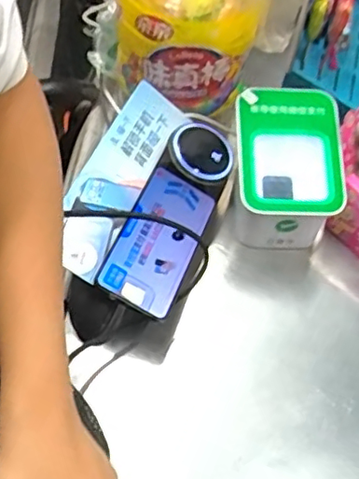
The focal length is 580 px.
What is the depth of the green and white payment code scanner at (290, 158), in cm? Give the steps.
Edge pixels: (290, 88), (290, 250)
Actual span ≈ 17.1 cm
Span in pixels = 250 − 88 = 162 px
Depth = focal length × actual span / span in pixels = 580 × 17.1 / 162 = 61.2 cm
